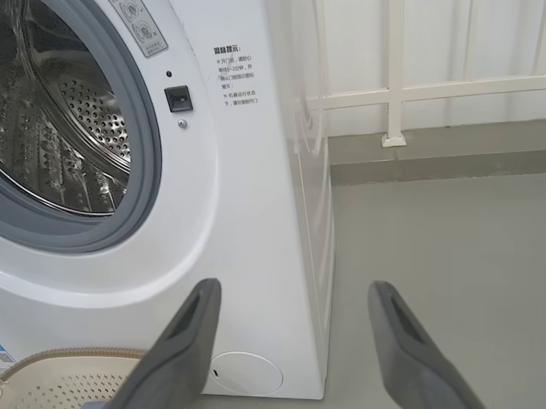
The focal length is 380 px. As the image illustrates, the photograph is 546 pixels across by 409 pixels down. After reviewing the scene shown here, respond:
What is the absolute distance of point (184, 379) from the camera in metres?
0.075

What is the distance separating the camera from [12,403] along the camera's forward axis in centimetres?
50.5

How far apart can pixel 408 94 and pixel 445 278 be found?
1.810 feet

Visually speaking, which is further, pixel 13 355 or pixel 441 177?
pixel 441 177

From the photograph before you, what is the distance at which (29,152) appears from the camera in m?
0.555

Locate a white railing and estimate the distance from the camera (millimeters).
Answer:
(527, 83), 979 millimeters

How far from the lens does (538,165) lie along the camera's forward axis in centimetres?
99.4

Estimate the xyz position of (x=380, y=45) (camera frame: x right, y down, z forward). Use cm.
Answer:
(28.8, -42.6, 102.0)

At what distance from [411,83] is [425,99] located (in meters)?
0.061

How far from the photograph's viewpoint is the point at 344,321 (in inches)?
26.00

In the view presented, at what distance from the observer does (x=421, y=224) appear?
2.917ft

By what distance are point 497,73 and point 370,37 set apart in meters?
0.363

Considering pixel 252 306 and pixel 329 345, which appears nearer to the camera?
pixel 252 306

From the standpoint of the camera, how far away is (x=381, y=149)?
1092 millimetres

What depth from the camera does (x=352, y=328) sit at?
64.2 centimetres

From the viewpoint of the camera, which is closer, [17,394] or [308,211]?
[308,211]

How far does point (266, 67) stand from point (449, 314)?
551mm

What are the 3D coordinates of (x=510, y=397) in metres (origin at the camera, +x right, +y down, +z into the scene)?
(0.328, 0.267, 0.489)
